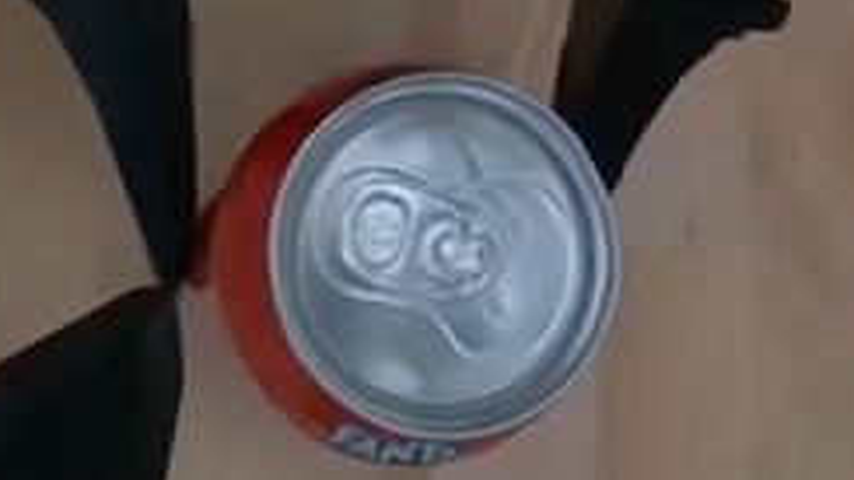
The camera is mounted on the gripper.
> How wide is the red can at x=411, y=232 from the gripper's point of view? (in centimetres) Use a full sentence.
The red can at x=411, y=232 is approximately 6.1 cm in width.
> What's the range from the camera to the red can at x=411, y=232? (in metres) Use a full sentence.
The camera sees the red can at x=411, y=232 at a depth of 0.168 m.
